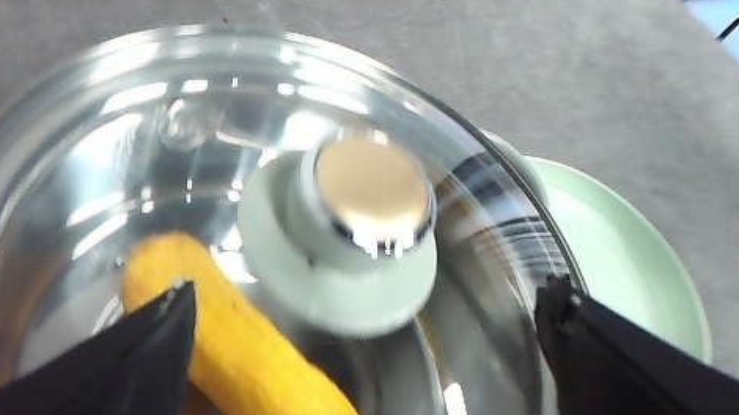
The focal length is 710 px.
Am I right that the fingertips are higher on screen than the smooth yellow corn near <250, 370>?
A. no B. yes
B.
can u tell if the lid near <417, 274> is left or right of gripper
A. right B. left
A.
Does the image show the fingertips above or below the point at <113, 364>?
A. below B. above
B.
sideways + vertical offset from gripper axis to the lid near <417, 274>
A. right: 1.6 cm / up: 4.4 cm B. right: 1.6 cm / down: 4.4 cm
B.
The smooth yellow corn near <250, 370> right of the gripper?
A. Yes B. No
B.
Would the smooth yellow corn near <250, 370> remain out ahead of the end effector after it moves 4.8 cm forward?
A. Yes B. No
A.
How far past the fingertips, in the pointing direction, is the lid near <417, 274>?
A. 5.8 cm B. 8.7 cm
B.
